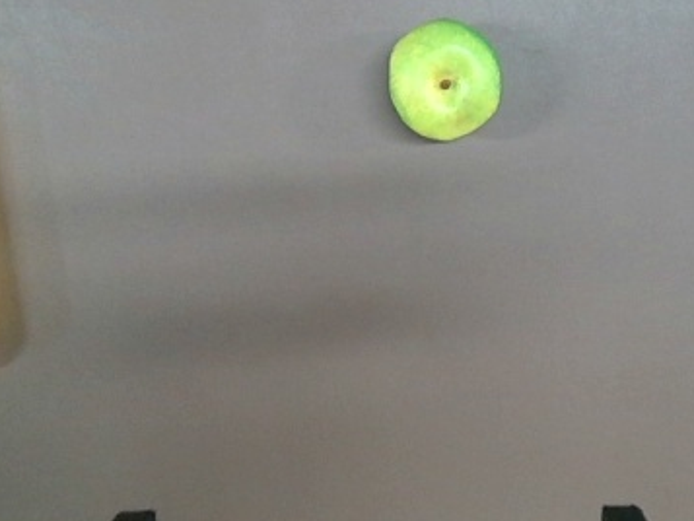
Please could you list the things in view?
There is a green apple-like fruit on a grey surface, part of a tan object at the left edge, and two dark tips at the bottom edge.
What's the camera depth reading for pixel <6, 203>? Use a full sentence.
The distance between the lens and pixel <6, 203> is 24.3 inches.
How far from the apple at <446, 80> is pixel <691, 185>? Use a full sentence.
Measured in 3D, the distance from pixel <691, 185> to the apple at <446, 80> is 8.1 inches.
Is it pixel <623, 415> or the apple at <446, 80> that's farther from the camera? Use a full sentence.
Out of pixel <623, 415> and the apple at <446, 80>, the one further from the camera is pixel <623, 415>.
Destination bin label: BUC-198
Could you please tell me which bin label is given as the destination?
BUC-198
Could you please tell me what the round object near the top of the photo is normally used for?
It looks like a piece of fruit, which is normally eaten as food.
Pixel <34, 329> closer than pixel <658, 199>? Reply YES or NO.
NO
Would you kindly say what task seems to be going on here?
The gripper may be about to approach or pick up an item from the grey surface, though no contact is visible yet.
